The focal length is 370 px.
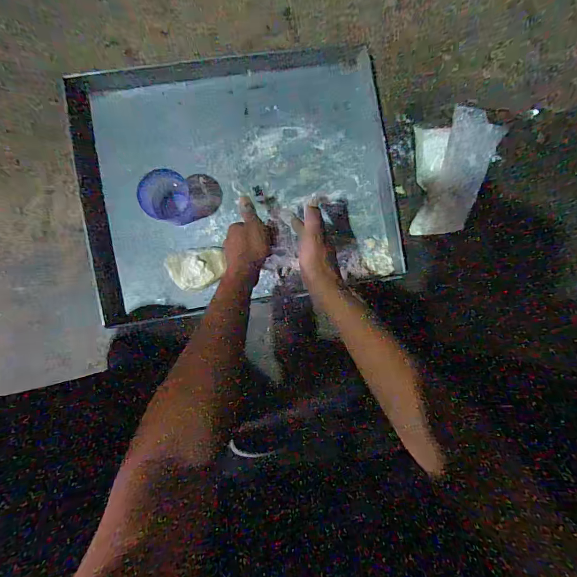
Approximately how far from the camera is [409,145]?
654 mm

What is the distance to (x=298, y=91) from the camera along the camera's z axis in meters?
0.653

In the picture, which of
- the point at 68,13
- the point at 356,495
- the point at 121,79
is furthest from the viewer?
the point at 121,79

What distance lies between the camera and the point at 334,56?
25.62 inches

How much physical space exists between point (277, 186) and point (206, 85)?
215mm

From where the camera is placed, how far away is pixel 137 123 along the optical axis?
0.614 metres

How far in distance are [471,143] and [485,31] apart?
0.193 m

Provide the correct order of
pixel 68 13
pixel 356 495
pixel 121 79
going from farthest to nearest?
pixel 121 79 > pixel 68 13 > pixel 356 495

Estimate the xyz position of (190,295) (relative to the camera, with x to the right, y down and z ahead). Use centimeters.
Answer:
(-16.2, 1.1, 60.9)

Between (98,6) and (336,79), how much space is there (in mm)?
392

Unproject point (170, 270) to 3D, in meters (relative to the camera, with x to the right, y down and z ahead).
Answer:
(-0.194, -0.030, 0.605)

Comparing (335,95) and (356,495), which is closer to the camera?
(356,495)

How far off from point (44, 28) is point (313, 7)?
416mm

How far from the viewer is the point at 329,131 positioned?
65.3cm

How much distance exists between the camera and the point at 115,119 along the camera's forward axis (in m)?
0.602

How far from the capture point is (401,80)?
0.640m

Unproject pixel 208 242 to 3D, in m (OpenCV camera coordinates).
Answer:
(-0.140, -0.080, 0.639)

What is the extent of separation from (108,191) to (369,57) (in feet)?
1.644

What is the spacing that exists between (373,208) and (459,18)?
31.0 centimetres

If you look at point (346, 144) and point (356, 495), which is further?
point (346, 144)

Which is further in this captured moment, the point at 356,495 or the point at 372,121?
the point at 372,121

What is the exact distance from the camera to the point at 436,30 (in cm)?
58.9

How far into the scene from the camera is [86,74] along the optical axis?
22.79 inches
